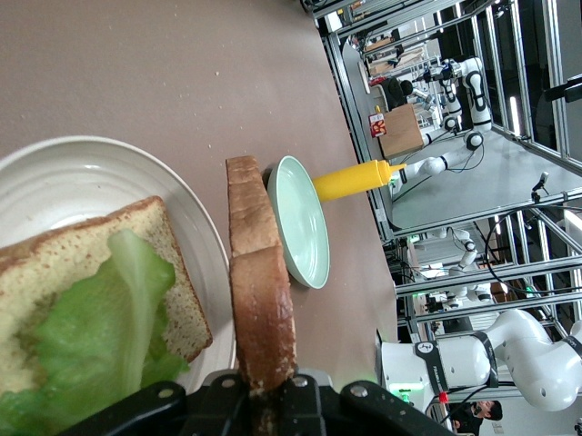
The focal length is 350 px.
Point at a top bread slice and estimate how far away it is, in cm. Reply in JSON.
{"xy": [259, 277], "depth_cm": 11.3}
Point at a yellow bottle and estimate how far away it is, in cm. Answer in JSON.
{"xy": [370, 174], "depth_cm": 60.7}
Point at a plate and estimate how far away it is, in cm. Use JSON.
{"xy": [292, 191], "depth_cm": 55.9}
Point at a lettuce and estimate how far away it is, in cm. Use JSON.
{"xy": [102, 350], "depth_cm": 14.9}
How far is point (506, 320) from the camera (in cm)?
87.3
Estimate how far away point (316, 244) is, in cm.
59.2
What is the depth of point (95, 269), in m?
0.18
